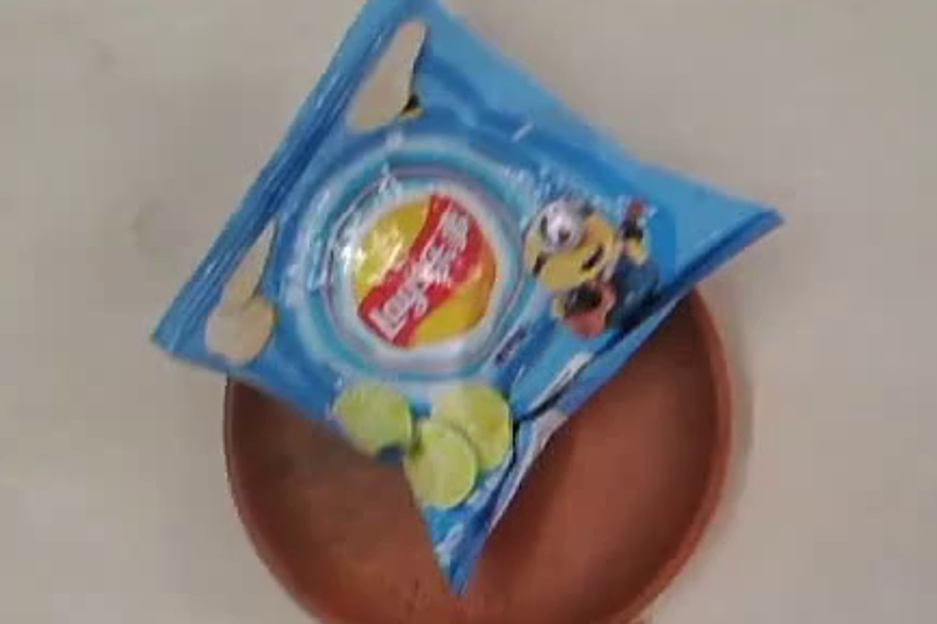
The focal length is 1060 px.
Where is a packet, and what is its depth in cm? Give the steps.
Position in the image: (446, 261)
Edge pixels: (316, 418), (570, 113)
Span in the image = √((570 - 316)² + (418 - 113)²) = 397 px
Actual span ≈ 10.6 cm
Depth = focal length × actual span / span in the image = 1060 × 10.6 / 397 = 28.3 cm
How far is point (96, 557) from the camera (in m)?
0.351
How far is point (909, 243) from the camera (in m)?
0.303
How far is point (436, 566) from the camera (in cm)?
31.4
